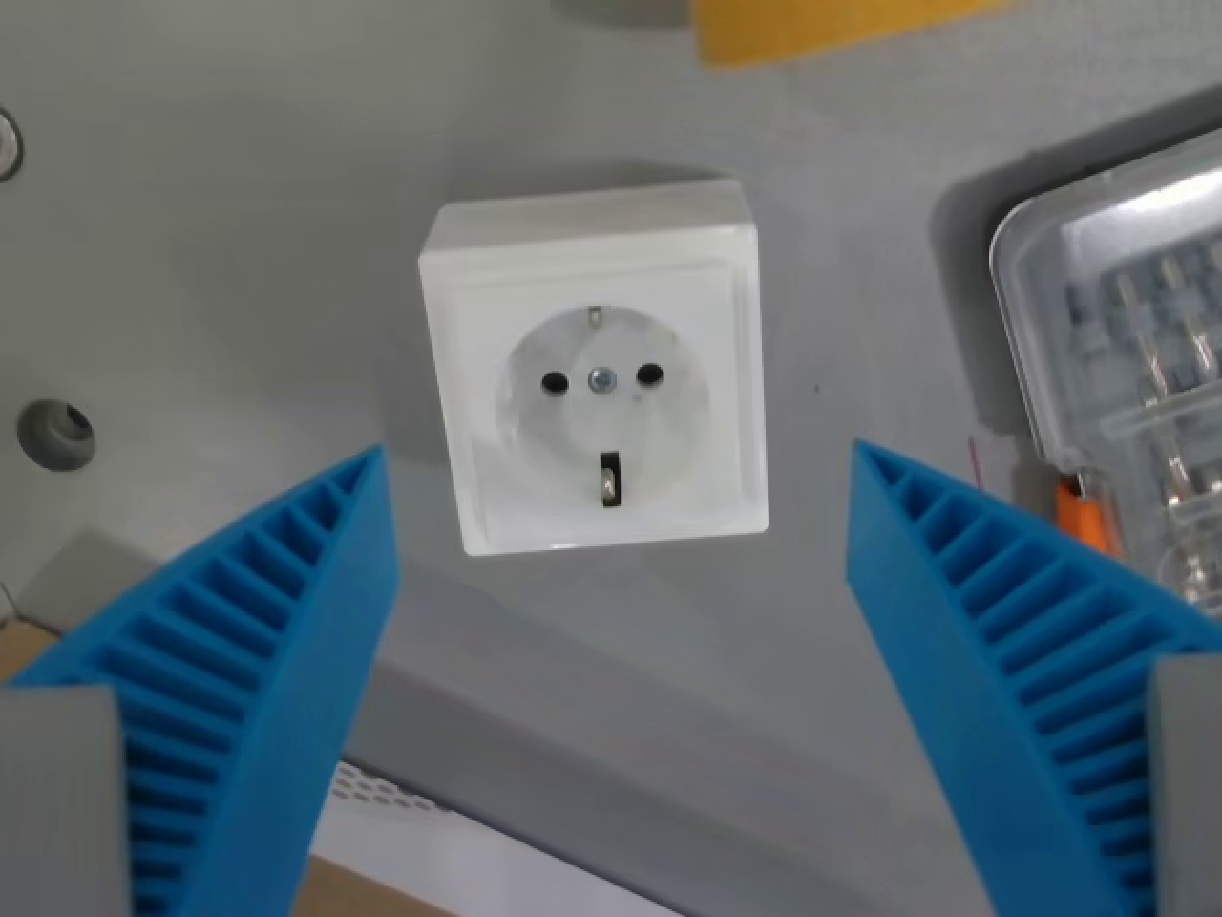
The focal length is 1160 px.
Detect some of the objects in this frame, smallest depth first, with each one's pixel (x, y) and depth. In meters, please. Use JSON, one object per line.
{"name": "white power socket", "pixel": [598, 356], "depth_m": 0.223}
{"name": "clear plastic case", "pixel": [1110, 285], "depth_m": 0.235}
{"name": "orange plastic part", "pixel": [1083, 518], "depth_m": 0.256}
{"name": "white perforated panel", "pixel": [350, 788], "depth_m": 0.291}

